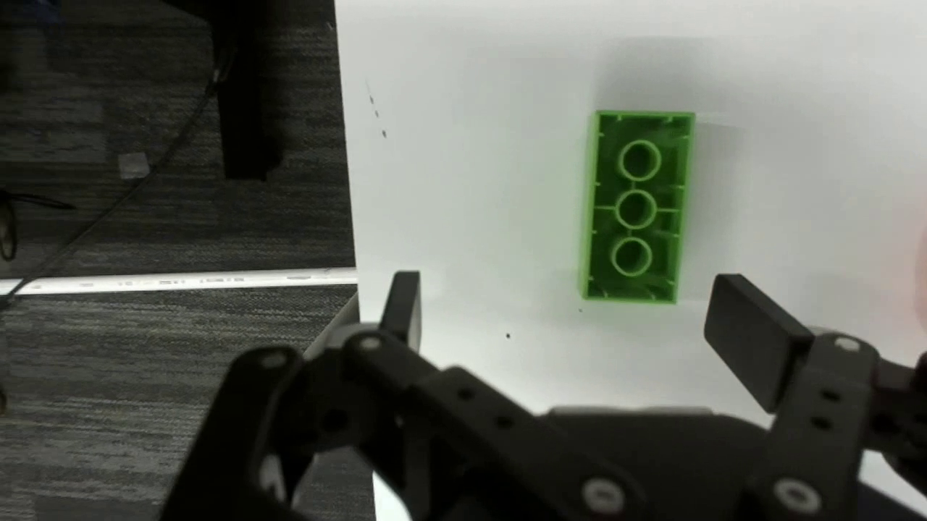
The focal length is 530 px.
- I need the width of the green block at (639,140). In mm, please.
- It measures about 32 millimetres.
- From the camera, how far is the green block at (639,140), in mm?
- 174 millimetres, roughly.
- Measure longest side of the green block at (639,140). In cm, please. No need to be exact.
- Approximately 6 centimetres.
